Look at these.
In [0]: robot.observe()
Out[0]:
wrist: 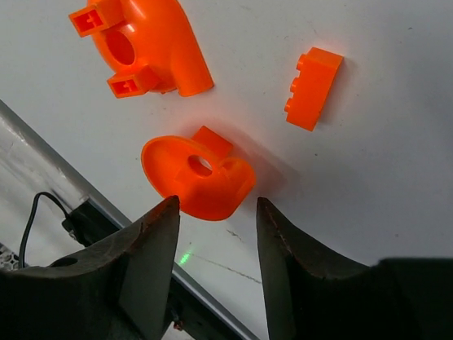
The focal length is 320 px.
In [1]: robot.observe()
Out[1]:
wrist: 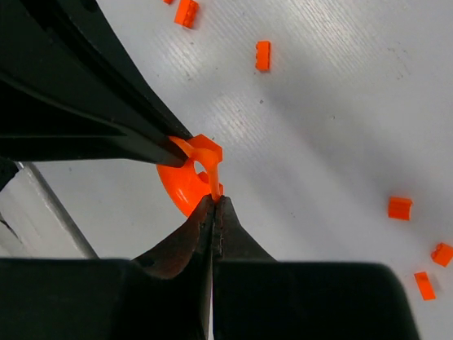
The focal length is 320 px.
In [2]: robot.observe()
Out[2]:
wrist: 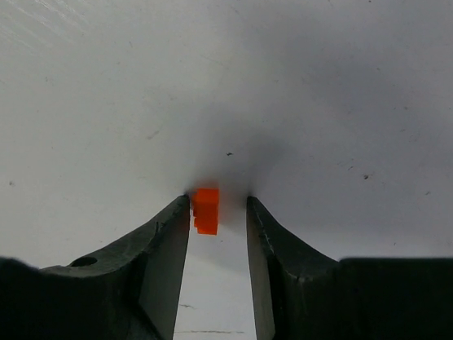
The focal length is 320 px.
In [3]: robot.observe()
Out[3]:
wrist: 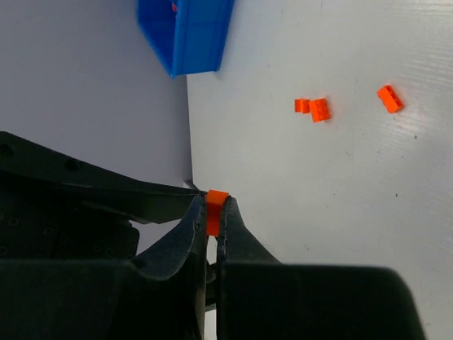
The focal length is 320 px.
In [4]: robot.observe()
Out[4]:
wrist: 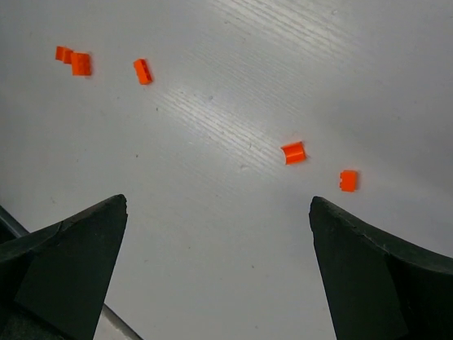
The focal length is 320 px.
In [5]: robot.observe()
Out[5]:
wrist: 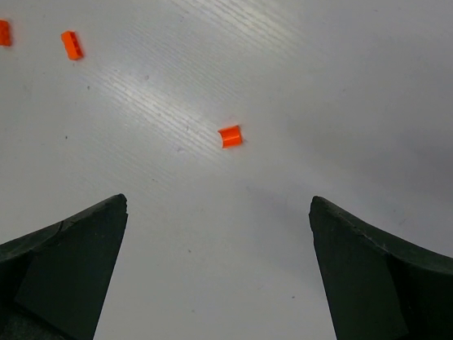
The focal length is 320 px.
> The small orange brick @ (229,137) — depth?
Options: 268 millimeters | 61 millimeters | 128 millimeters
268 millimeters
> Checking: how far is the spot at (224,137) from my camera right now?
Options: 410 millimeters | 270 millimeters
270 millimeters
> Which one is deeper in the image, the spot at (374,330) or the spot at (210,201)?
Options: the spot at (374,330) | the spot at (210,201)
the spot at (210,201)
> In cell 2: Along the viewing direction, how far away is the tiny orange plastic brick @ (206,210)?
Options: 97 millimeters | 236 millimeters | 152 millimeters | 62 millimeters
152 millimeters
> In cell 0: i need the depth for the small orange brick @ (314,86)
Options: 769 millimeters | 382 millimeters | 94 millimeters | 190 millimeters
94 millimeters
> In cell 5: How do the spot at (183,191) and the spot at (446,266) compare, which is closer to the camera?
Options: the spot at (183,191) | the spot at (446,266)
the spot at (446,266)
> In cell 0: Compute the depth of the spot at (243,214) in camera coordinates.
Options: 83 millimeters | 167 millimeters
167 millimeters
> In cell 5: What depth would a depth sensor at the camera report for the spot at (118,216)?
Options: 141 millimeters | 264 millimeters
141 millimeters
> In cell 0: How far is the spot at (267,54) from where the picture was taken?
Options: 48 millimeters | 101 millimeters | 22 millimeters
101 millimeters
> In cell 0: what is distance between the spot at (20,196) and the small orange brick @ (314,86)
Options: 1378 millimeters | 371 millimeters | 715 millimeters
371 millimeters
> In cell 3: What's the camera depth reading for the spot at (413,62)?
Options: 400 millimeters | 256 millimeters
256 millimeters
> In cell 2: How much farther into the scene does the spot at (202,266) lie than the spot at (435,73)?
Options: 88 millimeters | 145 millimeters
88 millimeters
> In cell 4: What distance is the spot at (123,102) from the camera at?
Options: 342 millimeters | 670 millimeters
342 millimeters
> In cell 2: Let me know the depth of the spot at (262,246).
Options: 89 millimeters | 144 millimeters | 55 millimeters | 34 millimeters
89 millimeters
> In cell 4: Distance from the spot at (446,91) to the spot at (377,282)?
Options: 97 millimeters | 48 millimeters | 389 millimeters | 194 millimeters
194 millimeters
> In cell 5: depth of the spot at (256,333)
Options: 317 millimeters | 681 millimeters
317 millimeters
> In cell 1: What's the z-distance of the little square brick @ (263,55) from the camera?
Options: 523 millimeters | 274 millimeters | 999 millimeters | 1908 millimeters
274 millimeters
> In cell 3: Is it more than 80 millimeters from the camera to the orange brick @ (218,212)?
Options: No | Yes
Yes
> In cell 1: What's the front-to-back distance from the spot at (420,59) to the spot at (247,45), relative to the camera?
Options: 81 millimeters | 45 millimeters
45 millimeters
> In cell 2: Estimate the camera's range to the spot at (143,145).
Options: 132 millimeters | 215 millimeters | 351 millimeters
132 millimeters
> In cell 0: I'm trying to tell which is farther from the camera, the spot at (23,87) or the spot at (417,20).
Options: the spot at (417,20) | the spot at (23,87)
the spot at (23,87)
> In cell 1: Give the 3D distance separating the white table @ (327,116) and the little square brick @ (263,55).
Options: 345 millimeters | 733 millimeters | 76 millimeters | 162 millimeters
76 millimeters
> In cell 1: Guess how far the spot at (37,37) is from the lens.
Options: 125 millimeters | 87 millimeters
87 millimeters
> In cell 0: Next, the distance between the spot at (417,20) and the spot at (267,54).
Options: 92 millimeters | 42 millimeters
42 millimeters
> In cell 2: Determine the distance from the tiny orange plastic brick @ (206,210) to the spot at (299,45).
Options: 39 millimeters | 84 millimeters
84 millimeters
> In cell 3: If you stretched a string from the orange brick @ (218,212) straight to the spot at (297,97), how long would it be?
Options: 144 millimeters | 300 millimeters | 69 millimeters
300 millimeters
